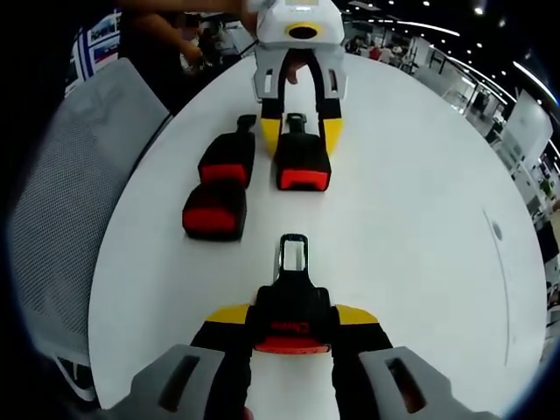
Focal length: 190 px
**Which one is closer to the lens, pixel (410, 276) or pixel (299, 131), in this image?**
pixel (410, 276)

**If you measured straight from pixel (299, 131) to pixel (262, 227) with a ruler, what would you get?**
about 13.4 centimeters

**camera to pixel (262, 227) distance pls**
about 16.8 centimeters

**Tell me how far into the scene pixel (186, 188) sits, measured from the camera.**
about 18.9 centimeters

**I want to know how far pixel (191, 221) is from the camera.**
about 13.5 centimeters

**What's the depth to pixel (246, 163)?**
about 16.7 centimeters

